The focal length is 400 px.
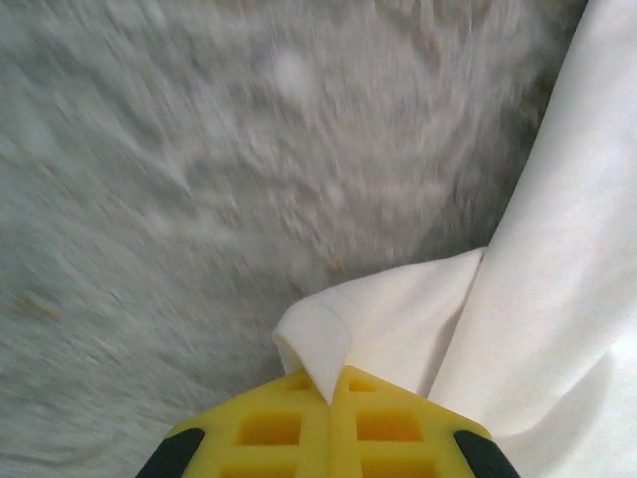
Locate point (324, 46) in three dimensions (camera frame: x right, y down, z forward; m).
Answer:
(0.002, -0.073, 0.151)

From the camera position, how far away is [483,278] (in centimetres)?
14.2

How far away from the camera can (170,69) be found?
0.458 ft

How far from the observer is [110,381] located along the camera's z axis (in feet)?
0.424

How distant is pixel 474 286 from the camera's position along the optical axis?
0.142 meters

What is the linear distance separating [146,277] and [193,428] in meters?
0.081

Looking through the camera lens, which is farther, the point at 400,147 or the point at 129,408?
the point at 400,147

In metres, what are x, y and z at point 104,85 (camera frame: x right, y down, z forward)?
(-0.073, -0.052, 0.135)

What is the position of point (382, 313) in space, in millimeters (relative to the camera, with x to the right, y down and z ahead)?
(21, 25, 132)

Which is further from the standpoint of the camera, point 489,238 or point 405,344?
point 489,238

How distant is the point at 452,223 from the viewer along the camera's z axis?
0.514ft

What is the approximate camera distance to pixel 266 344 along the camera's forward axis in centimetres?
14.0

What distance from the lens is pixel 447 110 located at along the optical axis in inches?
6.28

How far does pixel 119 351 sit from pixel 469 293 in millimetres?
122

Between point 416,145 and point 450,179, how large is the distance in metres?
0.019

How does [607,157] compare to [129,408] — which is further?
[607,157]

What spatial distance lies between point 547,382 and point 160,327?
0.140m

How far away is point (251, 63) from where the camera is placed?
14.5 cm

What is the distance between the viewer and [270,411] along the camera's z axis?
0.071 m

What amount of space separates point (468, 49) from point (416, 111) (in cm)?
3.8

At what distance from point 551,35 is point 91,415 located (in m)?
0.232
